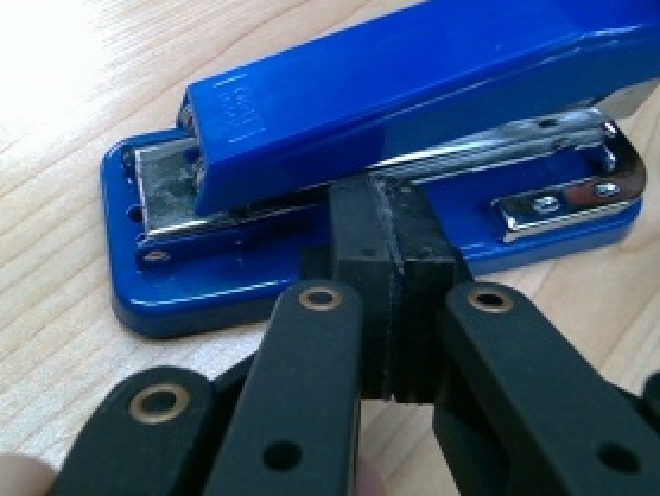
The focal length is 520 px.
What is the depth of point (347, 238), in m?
0.068
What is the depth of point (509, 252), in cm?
12.0
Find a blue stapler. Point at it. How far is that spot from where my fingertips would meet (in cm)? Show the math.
Where the fingertips would meet: pixel (366, 220), depth ≈ 11.2 cm
Blue stapler: pixel (466, 96), depth ≈ 9.4 cm
Forward = object depth - fingertip depth = 9.4 - 11.2 = -1.8 cm
Right of the fingertips ≈ 1.7 cm
Down from the fingertips ≈ -2.3 cm
Distance = √(forward² + right² + down²) = √((-1.8)² + 1.7² + (-2.3)²) = 3.4 cm
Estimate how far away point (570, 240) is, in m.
0.126
